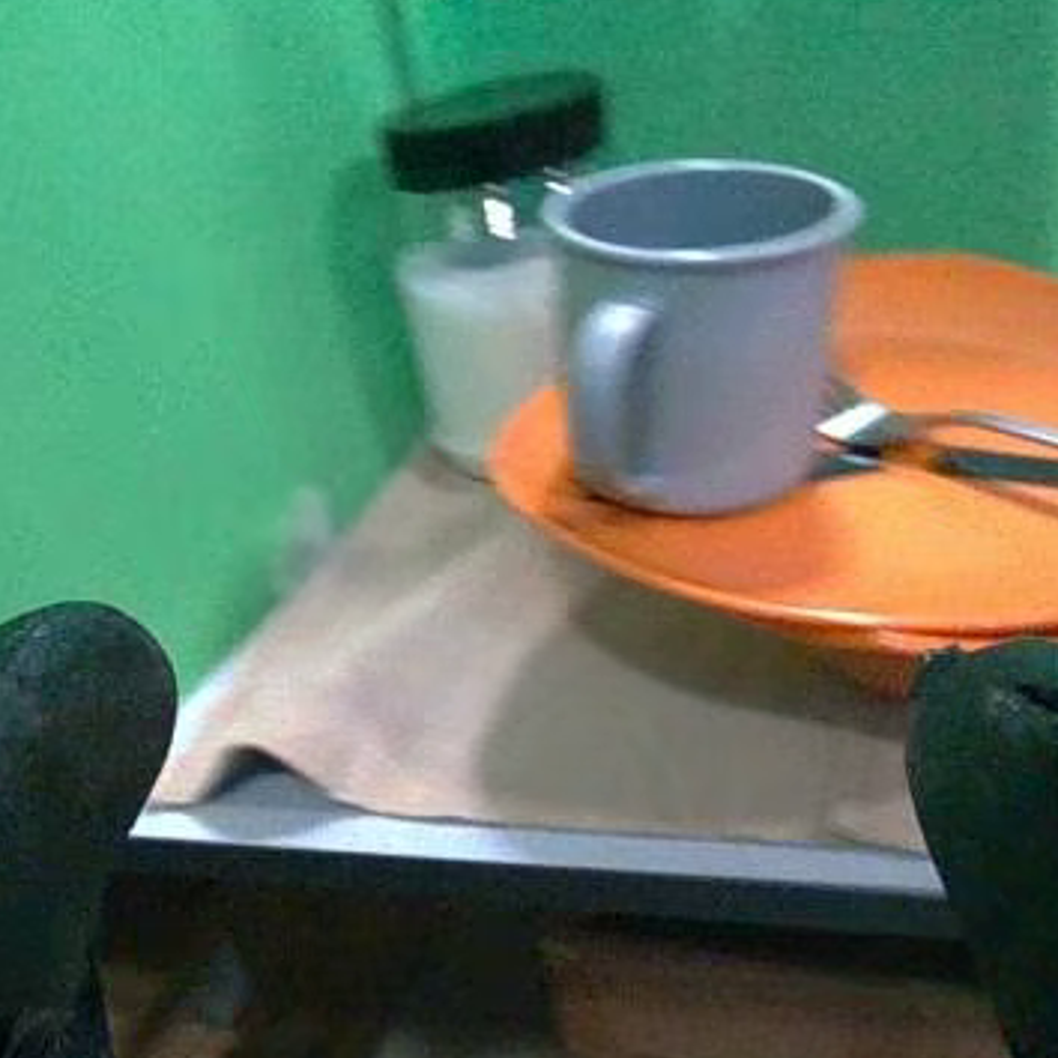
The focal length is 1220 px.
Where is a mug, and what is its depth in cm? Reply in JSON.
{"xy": [697, 333], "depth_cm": 30.9}
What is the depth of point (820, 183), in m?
0.33
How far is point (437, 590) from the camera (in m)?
0.45
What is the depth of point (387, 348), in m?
0.53
